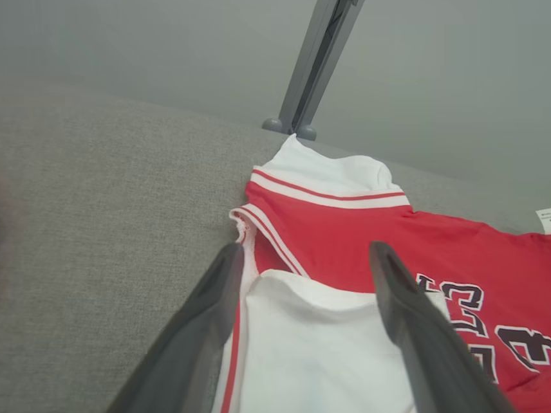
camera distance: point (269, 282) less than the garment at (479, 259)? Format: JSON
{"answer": true}
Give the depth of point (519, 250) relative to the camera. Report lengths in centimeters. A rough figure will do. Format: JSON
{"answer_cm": 31}
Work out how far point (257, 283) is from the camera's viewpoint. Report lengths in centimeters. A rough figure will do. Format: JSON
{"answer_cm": 19}
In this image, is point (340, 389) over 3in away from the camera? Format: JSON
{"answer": true}
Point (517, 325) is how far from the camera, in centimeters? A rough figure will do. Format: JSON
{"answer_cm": 22}
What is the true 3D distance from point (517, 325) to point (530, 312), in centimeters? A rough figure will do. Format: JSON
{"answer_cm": 3}
